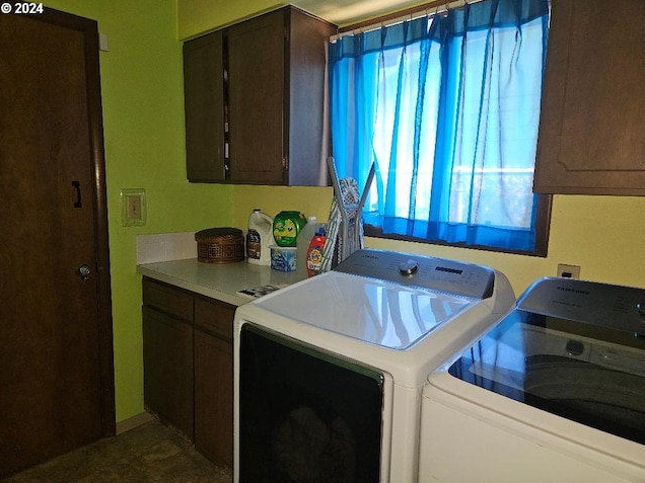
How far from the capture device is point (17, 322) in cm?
186

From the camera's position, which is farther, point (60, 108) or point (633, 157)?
point (60, 108)

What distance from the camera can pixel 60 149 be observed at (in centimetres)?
190

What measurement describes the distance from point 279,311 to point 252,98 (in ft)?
4.02

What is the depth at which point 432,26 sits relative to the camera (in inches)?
65.3

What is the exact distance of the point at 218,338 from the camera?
1.81 m

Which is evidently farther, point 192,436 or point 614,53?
point 192,436

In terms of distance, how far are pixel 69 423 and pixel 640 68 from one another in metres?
2.63

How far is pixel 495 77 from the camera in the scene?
1521 mm

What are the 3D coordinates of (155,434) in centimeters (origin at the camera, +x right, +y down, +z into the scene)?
(-91, 106, 225)

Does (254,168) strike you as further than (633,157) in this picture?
Yes

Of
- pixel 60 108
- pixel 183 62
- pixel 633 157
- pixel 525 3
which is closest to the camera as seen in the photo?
pixel 633 157

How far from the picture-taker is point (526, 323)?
121 cm

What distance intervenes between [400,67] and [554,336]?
1225 millimetres

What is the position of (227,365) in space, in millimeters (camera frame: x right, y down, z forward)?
(-408, 533, 1783)

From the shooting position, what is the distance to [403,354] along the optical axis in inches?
36.2

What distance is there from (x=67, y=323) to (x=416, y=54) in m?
2.03

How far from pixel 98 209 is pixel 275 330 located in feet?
4.48

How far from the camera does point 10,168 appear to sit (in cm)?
177

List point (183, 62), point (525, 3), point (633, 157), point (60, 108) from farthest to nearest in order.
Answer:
point (183, 62), point (60, 108), point (525, 3), point (633, 157)

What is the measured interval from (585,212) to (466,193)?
41 cm

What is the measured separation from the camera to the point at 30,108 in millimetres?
1804

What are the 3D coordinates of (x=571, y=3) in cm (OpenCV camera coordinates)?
(65, -62, 108)
